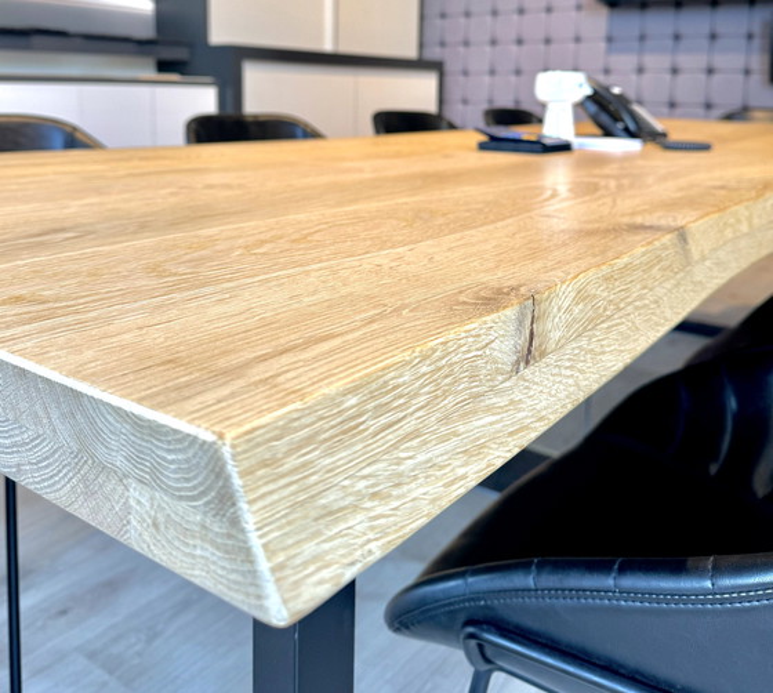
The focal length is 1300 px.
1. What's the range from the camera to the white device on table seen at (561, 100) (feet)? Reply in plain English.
That's 10.0 feet.
